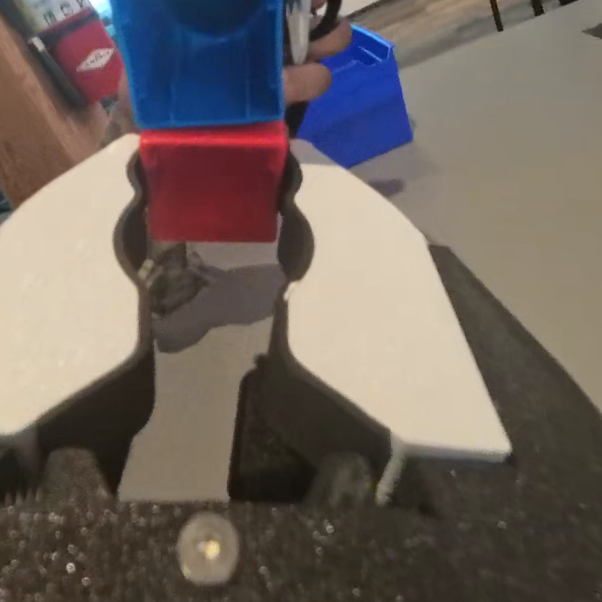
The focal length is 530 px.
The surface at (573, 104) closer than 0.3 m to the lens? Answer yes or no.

No

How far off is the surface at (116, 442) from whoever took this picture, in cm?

About 7.8 cm

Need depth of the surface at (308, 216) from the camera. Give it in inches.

About 3.9 in

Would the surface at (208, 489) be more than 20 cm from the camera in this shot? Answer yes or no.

Yes

